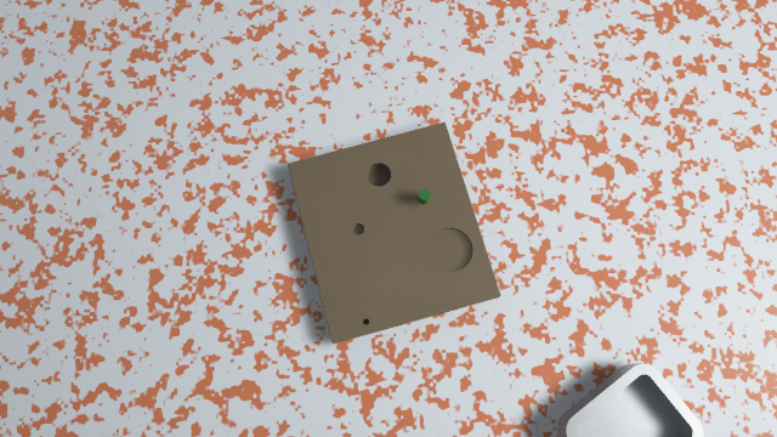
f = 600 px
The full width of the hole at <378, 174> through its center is 2 centimetres.
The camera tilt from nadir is 14°.
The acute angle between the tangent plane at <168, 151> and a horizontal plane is 0°.
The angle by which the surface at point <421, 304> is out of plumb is 90°.
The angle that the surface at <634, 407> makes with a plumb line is 90°.
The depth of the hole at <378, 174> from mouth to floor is 1 centimetre.
